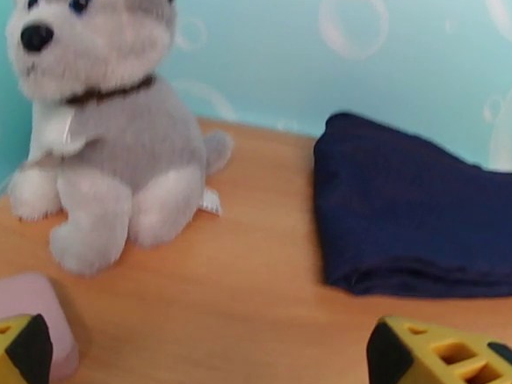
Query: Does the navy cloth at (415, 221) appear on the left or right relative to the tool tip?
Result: Right.
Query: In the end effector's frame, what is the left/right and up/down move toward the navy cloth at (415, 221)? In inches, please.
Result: Right 6.9 in, down 3.5 in.
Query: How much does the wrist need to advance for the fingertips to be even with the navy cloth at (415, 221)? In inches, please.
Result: Approximately 6.6 in.
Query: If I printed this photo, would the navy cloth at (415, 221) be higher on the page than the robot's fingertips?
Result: Yes.
